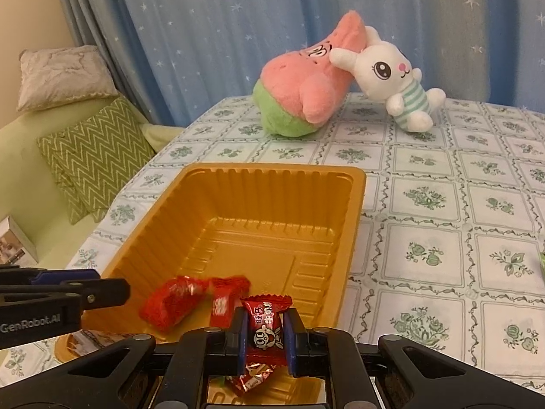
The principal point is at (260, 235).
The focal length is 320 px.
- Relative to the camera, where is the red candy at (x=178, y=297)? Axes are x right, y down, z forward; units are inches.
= [-3.1, 2.1, 11.2]
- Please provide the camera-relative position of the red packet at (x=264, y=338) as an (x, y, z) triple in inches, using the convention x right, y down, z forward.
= [0.0, 1.6, 5.0]
